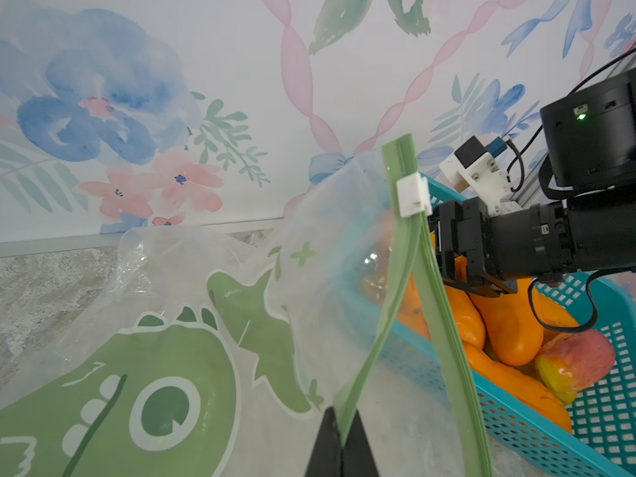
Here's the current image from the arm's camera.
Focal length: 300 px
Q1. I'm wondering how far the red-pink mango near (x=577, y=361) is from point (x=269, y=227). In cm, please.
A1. 40.2 centimeters

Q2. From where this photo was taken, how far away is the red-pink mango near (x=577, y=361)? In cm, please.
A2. 28.1 centimeters

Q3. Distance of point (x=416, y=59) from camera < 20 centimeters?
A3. No

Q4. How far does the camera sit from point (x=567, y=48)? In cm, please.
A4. 45.5 centimeters

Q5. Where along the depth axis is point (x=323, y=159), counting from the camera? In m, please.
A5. 0.444 meters

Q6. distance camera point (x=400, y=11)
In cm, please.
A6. 33.9 centimeters

